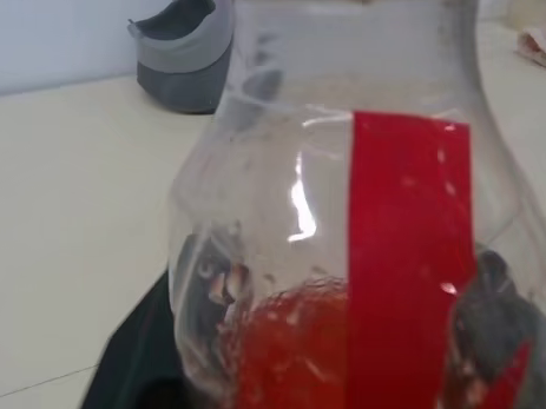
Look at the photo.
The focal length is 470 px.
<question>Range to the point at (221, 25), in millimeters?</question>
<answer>Somewhere near 362 mm.</answer>
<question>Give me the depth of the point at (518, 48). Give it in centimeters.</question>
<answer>The camera is 52.1 cm from the point at (518, 48).</answer>
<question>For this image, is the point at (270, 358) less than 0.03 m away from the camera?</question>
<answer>No.</answer>
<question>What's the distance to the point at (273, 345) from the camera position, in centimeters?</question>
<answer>Looks like 7.0 cm.</answer>
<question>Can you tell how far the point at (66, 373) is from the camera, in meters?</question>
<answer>Somewhere near 0.188 m.</answer>
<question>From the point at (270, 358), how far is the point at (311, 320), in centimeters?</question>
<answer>I'd say 0.8 cm.</answer>
